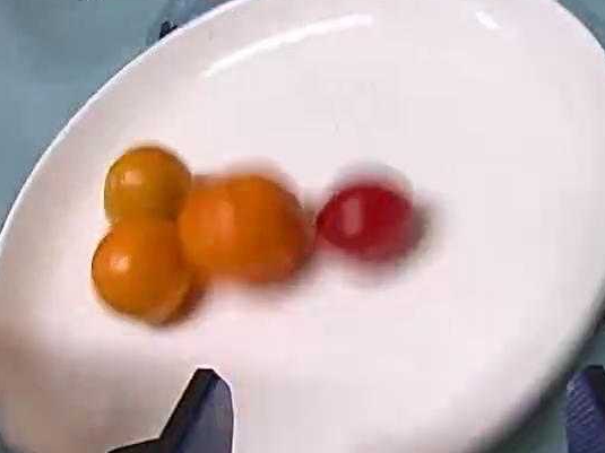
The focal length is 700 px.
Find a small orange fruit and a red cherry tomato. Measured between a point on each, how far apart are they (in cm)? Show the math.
Small orange fruit: at (245, 229), depth ≈ 21.6 cm
Red cherry tomato: at (371, 219), depth ≈ 21.6 cm
Offset across the image ≈ 4.0 cm
Depth offset = 21.6 - 21.6 = 0.0 cm
Distance = √(offset across the image² + depth offset²) = √(4.0² + 0.0²) = 4.0 cm
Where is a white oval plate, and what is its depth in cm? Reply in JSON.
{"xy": [466, 81], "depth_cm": 26.8}
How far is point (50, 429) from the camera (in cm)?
21.0
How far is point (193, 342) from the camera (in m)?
0.236
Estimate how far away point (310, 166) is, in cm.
27.3
